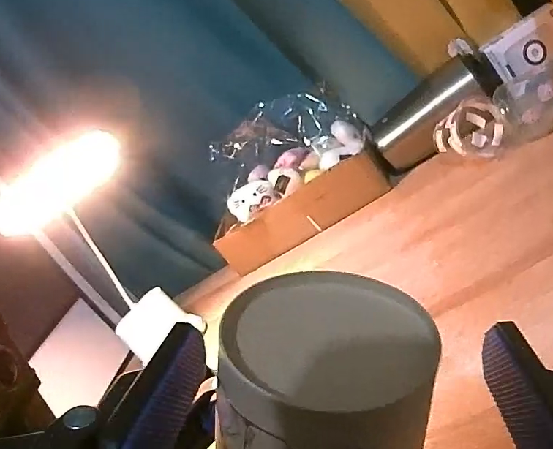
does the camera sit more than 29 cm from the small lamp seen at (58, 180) yes
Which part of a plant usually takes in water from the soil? The roots
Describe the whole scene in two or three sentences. The camera looks across a wooden surface at a steep tilt, with a dark grey cylinder in front and dark ridged gripper fingers at the edges. Farther back are an open box of small plush toys with clear plastic, a shiny metallic cylinder and a few other items. A lit lamp stands on the left, and a blue-green curtain hangs behind.
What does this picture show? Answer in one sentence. It shows a tilted view of a wooden tabletop with a dark grey cylindrical object close to the camera, and various items and a curtain behind it.
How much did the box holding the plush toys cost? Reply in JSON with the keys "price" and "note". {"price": null, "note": "The photo doesn't show what the box cost, so I can't tell."}
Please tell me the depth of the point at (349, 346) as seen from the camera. roughly 9.6 cm
